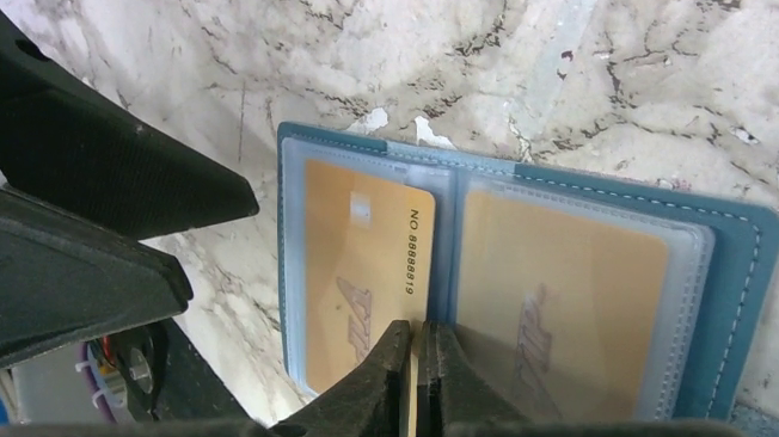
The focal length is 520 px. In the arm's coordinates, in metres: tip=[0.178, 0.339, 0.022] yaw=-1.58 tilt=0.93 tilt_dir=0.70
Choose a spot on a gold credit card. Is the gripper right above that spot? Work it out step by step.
Gold credit card: pixel (560, 270)
Spot straight below the gripper: (441, 322)
Gap right in the picture ≈ 0.041 m
Gap up in the picture ≈ 0.023 m
Picture right, in the arm's axes = (cos(yaw), sin(yaw)) = (cos(-1.58), sin(-1.58)) = (-0.009, -1.000)
Picture up, in the arm's axes = (-sin(yaw), cos(yaw)) = (1.000, -0.009)
Move = gap right × picture right + gap up × picture up = 0.041 × (-0.009, -1.000) + 0.023 × (1.000, -0.009) = (0.023, -0.041) m
Target = tip + move = (0.178, 0.339) + (0.023, -0.041) = (0.201, 0.298) m
Distance to move = √(0.023² + (-0.041)²) = 0.047 m
Lined up (within 0.02 m)? 0.047 ≥ 0.02, so no
